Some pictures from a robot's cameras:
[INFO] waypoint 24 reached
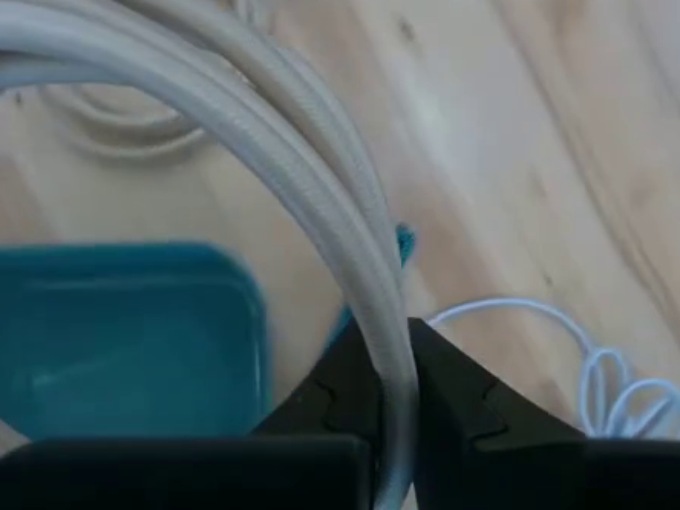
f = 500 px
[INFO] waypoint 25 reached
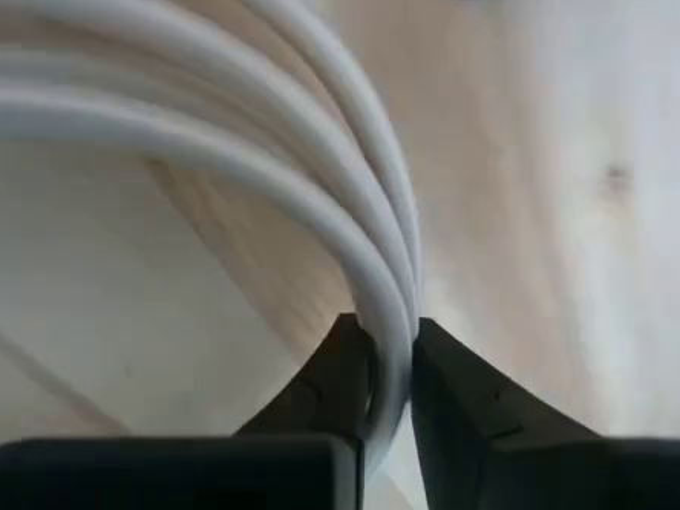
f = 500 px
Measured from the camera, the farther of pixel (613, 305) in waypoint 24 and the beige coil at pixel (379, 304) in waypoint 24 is pixel (613, 305) in waypoint 24.
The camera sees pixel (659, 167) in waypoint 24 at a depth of twelve inches.
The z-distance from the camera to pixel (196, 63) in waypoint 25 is three inches.
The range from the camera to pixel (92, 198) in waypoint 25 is four inches.
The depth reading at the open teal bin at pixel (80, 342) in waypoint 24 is twelve inches.
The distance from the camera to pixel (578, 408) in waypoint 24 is twelve inches.
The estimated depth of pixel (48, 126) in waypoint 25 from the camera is three inches.
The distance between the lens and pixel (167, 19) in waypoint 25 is three inches.
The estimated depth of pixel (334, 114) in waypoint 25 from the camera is four inches.
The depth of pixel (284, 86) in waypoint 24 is three inches.
